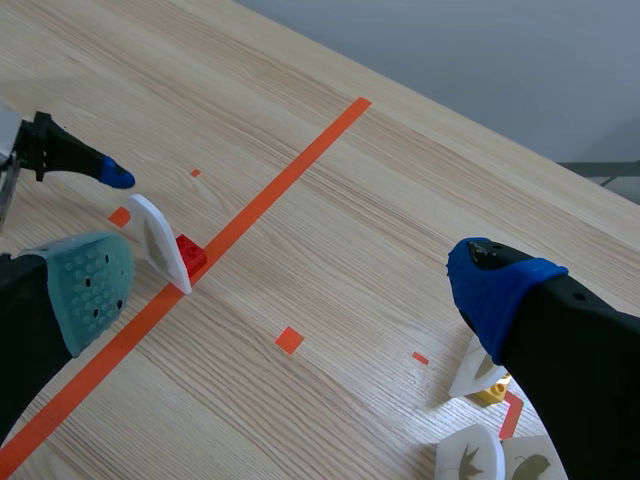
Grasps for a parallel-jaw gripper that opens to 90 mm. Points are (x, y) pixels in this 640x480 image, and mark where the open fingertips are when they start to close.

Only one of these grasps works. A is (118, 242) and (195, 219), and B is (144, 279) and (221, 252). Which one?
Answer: A

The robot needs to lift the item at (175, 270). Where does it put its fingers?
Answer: [[108, 204], [196, 257]]

